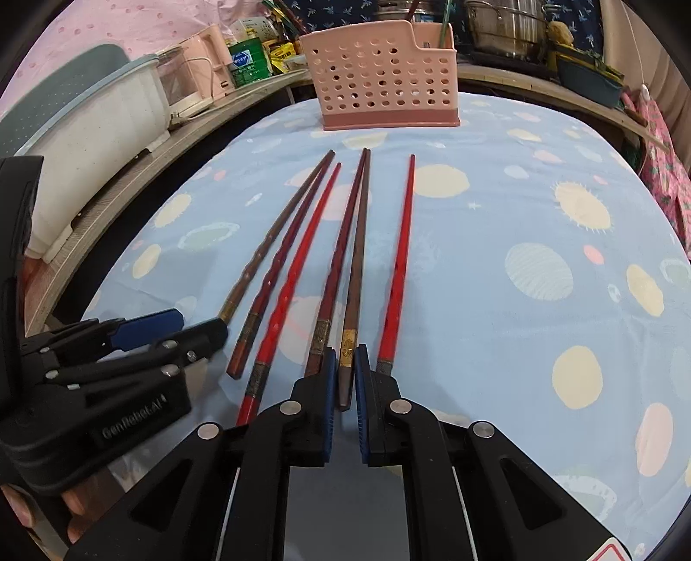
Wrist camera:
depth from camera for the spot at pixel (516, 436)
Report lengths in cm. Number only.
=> 8.9
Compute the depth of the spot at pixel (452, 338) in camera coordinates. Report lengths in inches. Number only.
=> 4.9
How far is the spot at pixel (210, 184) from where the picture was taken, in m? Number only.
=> 0.298
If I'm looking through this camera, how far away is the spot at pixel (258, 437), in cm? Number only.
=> 6.1
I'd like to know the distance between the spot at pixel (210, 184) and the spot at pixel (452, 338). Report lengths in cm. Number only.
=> 33.1
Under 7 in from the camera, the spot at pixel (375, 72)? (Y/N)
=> N
